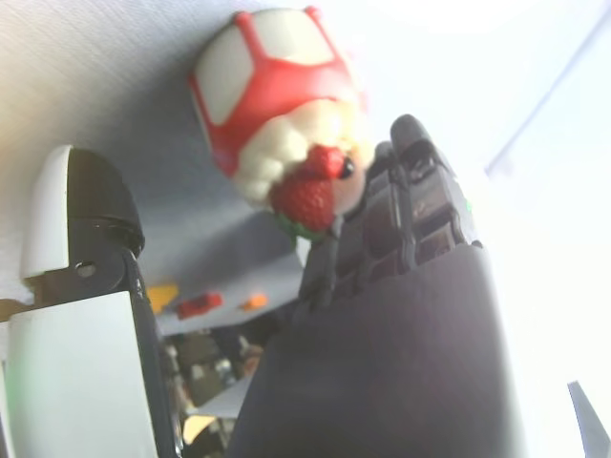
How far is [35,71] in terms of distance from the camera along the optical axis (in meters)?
0.088

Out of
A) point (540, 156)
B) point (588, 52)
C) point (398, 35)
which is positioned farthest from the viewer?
point (540, 156)

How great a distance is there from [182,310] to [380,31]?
1.304ft

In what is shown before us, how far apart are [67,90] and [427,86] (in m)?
0.173

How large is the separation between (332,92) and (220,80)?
36 millimetres

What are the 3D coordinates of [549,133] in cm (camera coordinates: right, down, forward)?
(22.0, -11.0, 30.9)

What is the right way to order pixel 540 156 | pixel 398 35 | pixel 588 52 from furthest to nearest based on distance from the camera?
1. pixel 540 156
2. pixel 588 52
3. pixel 398 35

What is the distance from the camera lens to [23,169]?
0.119 m

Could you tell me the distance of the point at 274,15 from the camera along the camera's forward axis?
0.100 meters

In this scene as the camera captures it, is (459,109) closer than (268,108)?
No

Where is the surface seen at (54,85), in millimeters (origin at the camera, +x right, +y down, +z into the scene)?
(-84, -49, 94)

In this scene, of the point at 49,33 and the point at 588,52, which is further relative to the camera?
the point at 588,52

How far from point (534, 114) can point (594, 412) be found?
1.524 feet

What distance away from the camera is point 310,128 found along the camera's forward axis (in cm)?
9.5

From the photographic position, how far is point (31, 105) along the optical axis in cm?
9.7

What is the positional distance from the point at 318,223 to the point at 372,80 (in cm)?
9.7

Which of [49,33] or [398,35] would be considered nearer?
[49,33]

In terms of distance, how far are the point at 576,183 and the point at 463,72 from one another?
0.219 metres

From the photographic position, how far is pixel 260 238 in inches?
11.85

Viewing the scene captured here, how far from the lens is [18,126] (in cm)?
10.2

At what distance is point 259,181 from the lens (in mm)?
104

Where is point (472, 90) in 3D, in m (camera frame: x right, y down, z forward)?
(0.099, -0.105, 0.214)

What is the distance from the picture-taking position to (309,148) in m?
0.099
